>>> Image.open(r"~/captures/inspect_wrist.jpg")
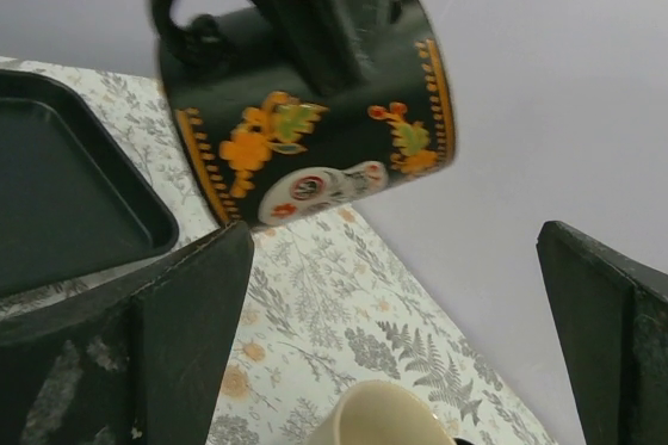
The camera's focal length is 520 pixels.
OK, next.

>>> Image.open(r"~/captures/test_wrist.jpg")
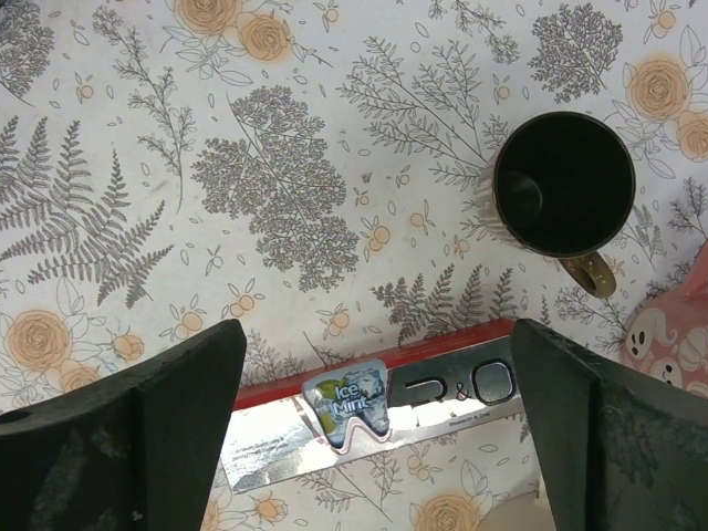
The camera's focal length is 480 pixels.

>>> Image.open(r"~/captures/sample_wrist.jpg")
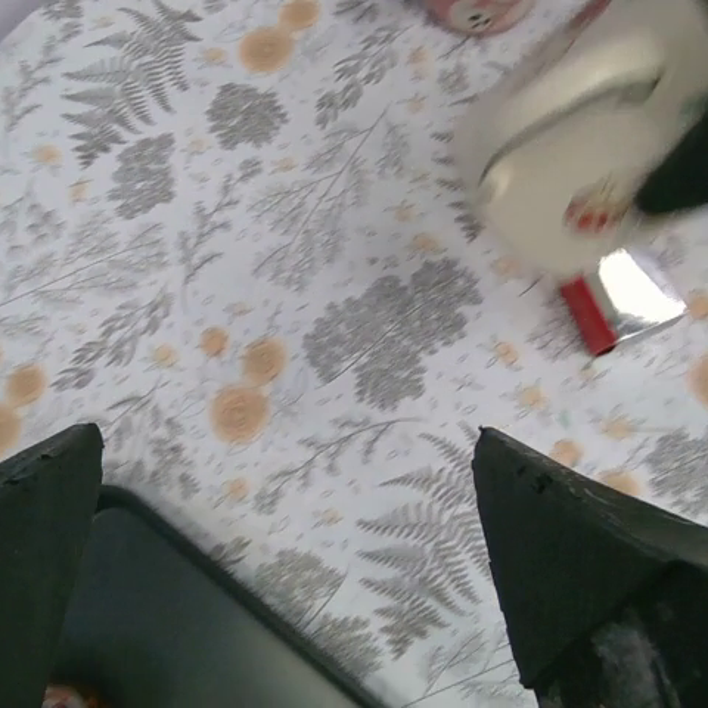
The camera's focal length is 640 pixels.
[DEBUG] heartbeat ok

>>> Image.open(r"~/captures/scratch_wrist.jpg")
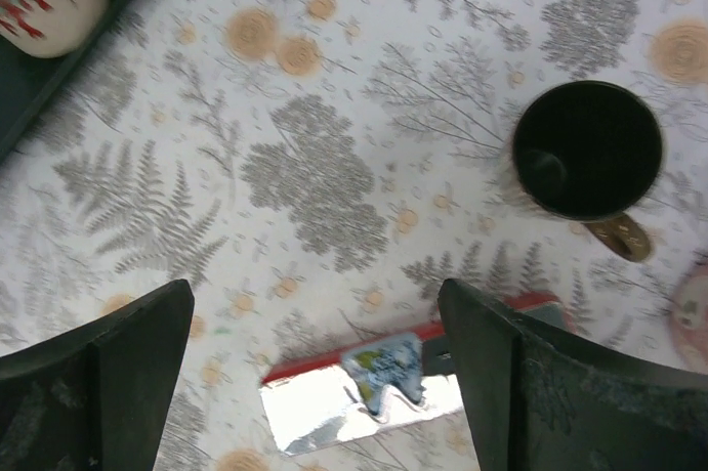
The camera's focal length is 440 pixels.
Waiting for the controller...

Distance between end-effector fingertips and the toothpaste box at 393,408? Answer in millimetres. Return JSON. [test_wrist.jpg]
{"result_mm": 133}
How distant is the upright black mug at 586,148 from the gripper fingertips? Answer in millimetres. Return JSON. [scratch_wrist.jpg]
{"result_mm": 197}
